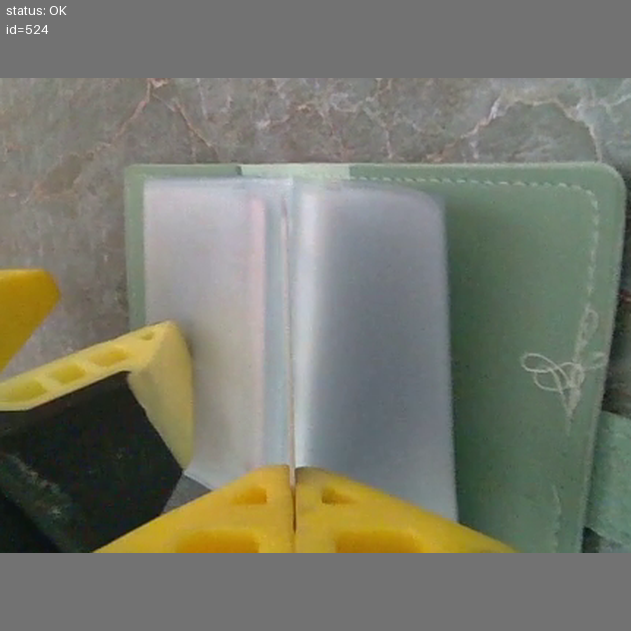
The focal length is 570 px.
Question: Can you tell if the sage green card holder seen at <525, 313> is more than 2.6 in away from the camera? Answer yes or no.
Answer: yes

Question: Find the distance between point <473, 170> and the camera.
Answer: 4.4 in

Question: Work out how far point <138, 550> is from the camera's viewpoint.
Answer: 2.7 in

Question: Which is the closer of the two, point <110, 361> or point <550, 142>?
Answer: point <550, 142>

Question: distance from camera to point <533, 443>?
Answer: 4.2 in

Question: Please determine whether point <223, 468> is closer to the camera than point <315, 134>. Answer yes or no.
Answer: no

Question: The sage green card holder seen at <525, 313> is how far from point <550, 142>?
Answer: 1.2 in

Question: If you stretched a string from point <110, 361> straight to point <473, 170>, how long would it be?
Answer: 4.1 in

